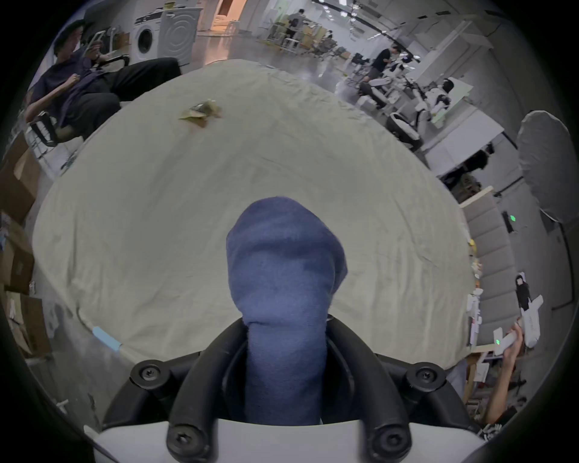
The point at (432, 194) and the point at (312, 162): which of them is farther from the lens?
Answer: point at (432, 194)
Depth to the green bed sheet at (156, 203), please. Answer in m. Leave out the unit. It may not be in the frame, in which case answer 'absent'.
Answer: 0.203
